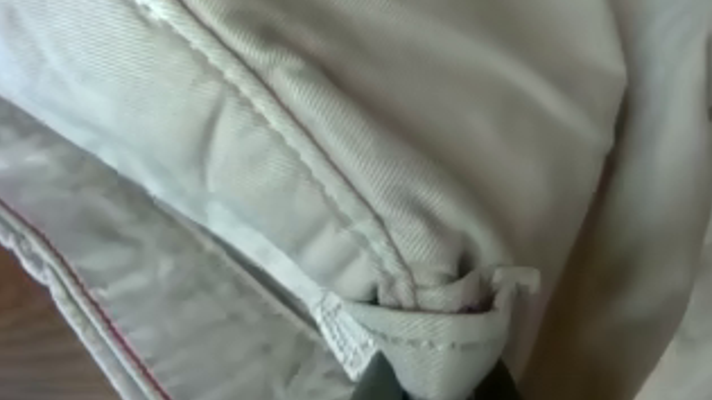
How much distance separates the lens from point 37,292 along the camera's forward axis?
1.562 ft

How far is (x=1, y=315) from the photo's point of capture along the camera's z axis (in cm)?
49.6

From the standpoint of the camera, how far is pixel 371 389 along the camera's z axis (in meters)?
0.083

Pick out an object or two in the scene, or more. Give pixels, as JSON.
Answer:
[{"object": "shorts", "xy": [396, 62]}]

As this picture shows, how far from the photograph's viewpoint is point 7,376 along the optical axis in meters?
0.496

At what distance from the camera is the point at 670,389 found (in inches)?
10.76

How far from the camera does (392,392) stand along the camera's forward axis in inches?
3.22
